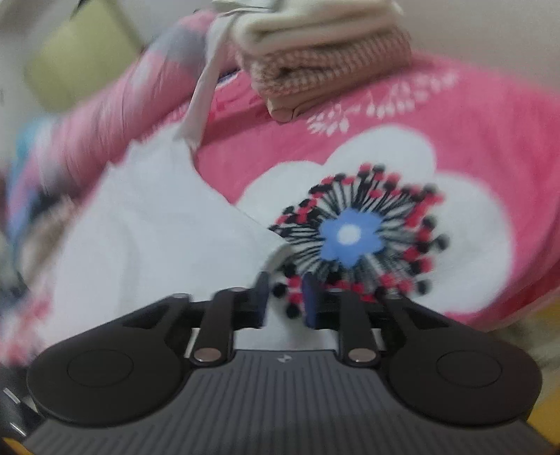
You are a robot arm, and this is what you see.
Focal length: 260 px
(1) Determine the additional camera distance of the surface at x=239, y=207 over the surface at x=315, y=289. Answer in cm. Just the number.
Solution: 13.7
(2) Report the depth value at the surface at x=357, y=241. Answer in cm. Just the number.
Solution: 15.8
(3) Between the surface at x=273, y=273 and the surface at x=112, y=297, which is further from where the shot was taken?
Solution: surface at x=112, y=297
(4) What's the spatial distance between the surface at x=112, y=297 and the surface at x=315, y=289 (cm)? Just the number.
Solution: 24.2
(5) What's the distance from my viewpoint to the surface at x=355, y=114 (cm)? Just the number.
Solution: 25.3
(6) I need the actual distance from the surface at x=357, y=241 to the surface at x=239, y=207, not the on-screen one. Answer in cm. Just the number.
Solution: 12.3
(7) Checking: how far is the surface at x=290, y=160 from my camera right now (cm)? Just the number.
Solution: 25.2
